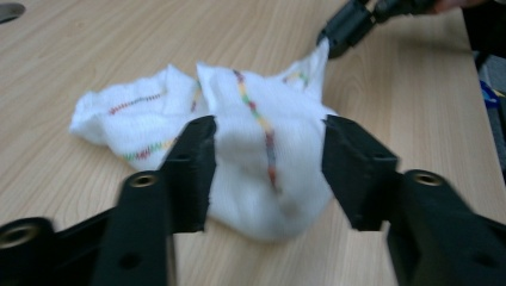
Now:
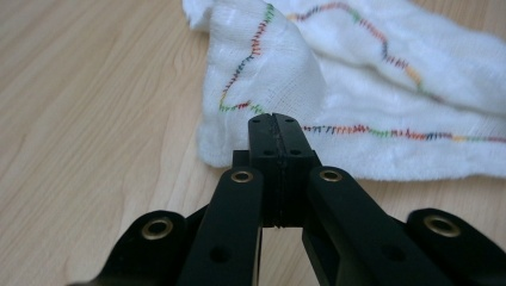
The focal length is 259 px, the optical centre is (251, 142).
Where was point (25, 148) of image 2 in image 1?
out of view
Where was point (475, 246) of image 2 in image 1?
on the gripper
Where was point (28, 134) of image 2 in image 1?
out of view
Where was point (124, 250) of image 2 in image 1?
on the gripper
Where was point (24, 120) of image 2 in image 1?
out of view
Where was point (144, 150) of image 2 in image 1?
out of view
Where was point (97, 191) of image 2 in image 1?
out of view
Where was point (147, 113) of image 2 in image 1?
out of view
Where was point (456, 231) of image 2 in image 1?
on the gripper
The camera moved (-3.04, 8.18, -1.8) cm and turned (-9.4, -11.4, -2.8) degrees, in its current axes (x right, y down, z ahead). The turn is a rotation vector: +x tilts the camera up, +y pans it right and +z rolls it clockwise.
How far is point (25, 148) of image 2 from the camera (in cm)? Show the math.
In image 1: out of view, so can't triangulate
Estimated depth: about 18.7 cm
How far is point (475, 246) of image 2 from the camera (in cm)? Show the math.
In image 1: it moves with the camera, so can't triangulate
Estimated depth: about 5.4 cm
